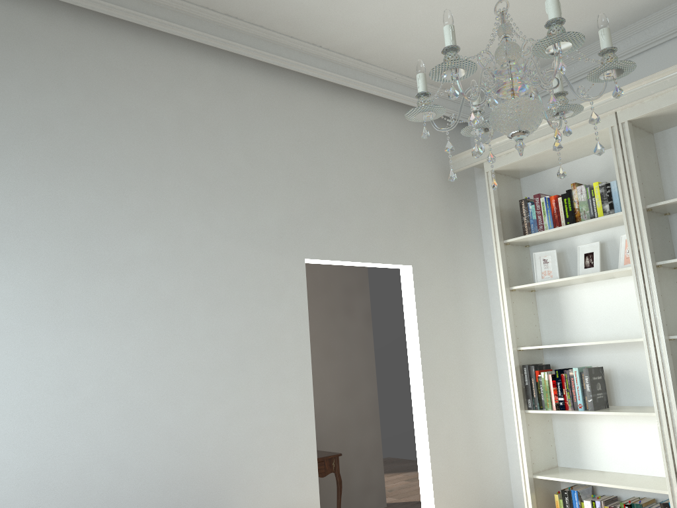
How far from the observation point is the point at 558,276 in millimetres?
3902

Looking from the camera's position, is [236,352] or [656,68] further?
[656,68]

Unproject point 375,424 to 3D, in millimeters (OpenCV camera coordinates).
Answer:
(355, 1654, 5675)

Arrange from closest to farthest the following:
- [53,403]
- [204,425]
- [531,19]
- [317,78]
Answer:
[53,403] < [204,425] < [531,19] < [317,78]

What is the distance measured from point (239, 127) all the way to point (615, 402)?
9.49 ft

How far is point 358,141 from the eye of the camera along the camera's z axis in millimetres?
3973

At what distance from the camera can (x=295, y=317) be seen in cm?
340

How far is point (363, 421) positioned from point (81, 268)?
356 cm

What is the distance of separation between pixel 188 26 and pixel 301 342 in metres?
1.86

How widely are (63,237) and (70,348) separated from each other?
1.66ft

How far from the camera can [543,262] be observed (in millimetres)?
3997

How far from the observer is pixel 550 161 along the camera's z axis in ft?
13.2

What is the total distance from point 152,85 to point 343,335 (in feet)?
10.5

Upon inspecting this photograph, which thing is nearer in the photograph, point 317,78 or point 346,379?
point 317,78

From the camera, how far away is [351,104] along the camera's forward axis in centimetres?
400

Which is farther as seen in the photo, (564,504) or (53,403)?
(564,504)

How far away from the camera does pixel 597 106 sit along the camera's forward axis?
3.50 m

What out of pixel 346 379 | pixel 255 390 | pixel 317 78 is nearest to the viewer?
pixel 255 390

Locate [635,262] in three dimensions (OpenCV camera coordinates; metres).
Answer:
(1.68, 0.05, 3.31)

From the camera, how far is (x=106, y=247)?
281 centimetres

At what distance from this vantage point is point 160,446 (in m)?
2.78

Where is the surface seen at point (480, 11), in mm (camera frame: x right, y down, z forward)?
(832, -1422, 3442)

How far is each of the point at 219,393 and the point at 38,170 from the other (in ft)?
4.51
